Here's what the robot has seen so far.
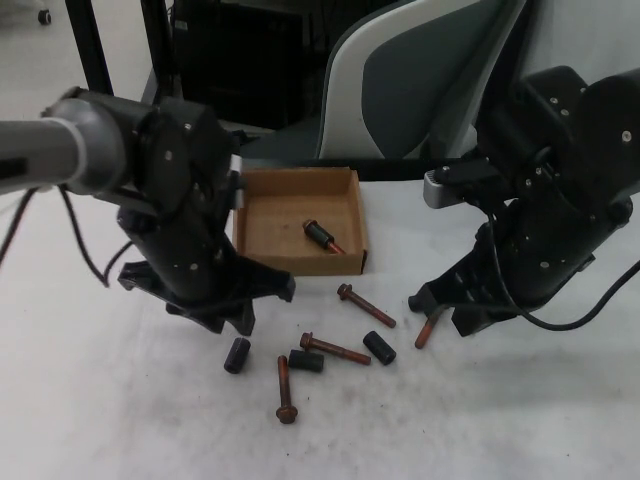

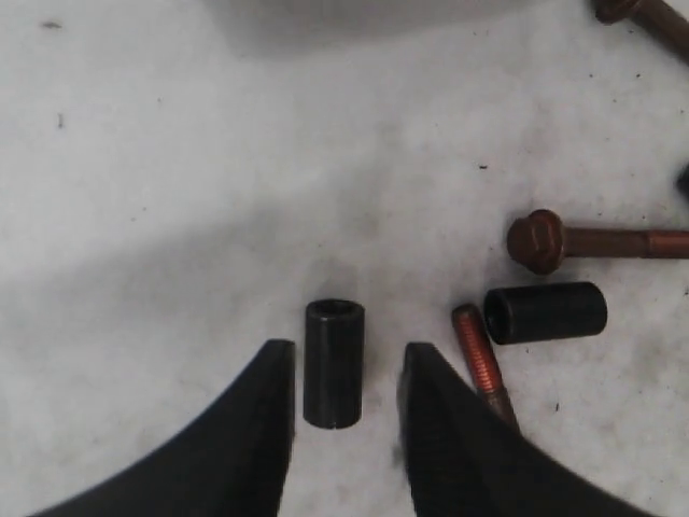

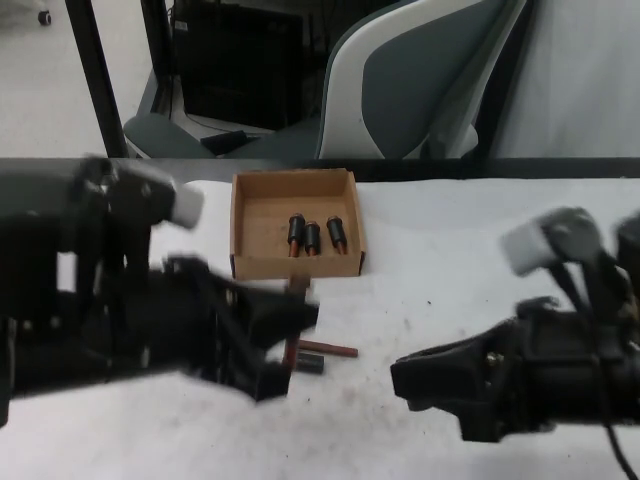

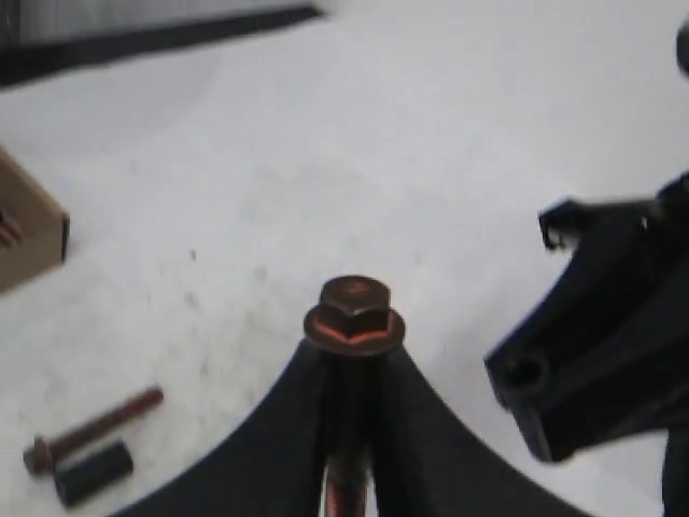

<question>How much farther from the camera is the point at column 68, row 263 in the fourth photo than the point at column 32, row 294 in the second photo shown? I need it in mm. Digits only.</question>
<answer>211</answer>
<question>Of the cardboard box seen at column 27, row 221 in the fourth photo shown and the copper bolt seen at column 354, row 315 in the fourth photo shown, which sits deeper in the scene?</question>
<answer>cardboard box</answer>
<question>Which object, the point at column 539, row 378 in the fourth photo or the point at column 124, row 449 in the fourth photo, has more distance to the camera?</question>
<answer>point at column 124, row 449 in the fourth photo</answer>
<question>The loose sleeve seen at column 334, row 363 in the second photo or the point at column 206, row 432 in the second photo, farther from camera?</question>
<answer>loose sleeve seen at column 334, row 363 in the second photo</answer>
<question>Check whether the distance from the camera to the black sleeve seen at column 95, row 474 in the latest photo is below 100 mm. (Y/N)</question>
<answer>N.</answer>
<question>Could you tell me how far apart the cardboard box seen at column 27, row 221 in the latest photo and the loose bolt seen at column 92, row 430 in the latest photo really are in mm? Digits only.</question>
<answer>147</answer>
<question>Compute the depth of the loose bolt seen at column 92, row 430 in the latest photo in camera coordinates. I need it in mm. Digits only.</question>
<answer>289</answer>
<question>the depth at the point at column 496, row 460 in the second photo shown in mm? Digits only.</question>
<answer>72</answer>
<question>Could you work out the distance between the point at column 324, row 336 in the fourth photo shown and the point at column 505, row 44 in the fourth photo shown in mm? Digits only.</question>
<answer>667</answer>
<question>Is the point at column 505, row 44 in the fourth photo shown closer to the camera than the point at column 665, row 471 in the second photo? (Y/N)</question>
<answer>N.</answer>
